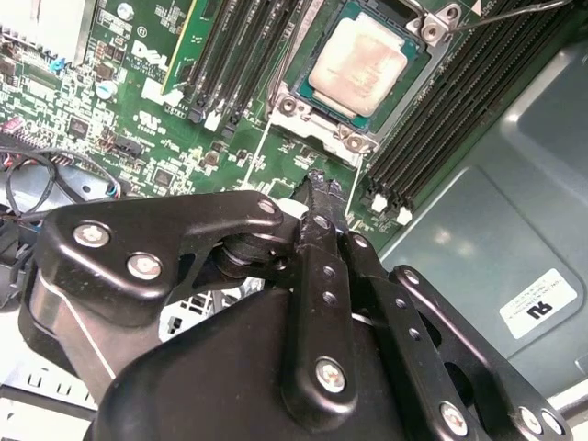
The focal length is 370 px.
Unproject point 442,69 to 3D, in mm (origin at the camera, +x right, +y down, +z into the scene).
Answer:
(84, -83, 202)

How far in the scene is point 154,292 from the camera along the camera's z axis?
0.215 feet

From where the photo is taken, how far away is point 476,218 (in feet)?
0.665

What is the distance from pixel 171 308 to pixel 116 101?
0.127m

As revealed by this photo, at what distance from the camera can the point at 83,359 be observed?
64 mm

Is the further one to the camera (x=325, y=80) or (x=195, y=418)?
(x=325, y=80)

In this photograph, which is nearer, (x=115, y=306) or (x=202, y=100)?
(x=115, y=306)

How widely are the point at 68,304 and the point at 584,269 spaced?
170 millimetres

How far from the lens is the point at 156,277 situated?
6.8 cm

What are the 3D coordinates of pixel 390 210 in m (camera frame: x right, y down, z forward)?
(0.063, -0.005, 0.235)

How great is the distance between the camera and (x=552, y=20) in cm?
18.7

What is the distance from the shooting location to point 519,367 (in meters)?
0.145

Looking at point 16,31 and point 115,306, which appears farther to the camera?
point 16,31

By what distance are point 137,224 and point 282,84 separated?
15.3 cm

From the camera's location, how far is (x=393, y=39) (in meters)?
0.188

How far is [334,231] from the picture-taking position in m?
0.127

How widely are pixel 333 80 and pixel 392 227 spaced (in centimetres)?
11.6
